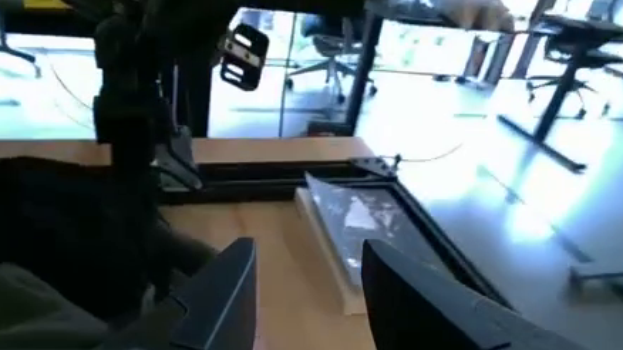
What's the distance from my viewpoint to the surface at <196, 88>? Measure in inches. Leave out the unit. 33.1
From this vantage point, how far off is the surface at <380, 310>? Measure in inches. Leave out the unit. 3.7
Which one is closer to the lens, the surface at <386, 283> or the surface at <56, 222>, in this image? surface at <386, 283>
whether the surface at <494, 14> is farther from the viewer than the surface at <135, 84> Yes.
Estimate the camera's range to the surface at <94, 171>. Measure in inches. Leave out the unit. 21.6
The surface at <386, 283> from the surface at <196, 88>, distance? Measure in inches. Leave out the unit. 31.7
